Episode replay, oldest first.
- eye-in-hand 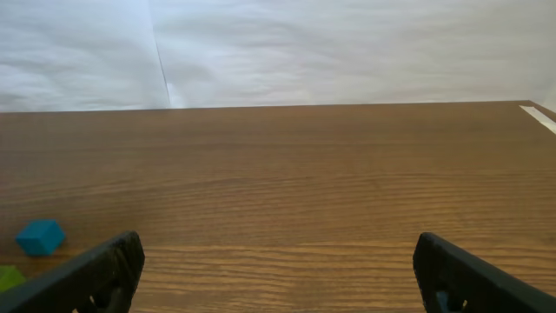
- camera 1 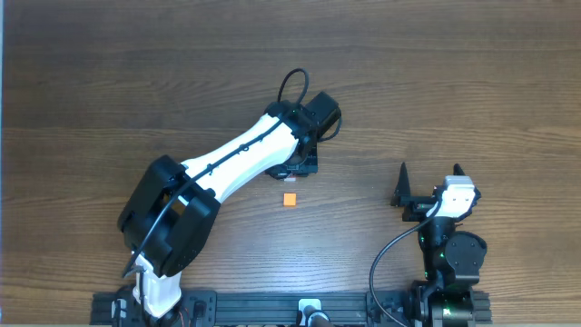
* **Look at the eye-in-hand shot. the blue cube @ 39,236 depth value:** 29.7 centimetres
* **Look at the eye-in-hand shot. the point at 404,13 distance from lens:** 53.1 centimetres
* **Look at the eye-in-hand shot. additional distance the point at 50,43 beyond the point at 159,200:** 17.6 centimetres
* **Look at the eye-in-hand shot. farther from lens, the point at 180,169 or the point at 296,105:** the point at 296,105
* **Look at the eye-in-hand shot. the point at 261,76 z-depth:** 59.5 centimetres
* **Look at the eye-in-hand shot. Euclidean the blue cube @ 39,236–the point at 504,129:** 71.9 centimetres
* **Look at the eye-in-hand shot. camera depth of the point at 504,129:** 52.1 centimetres
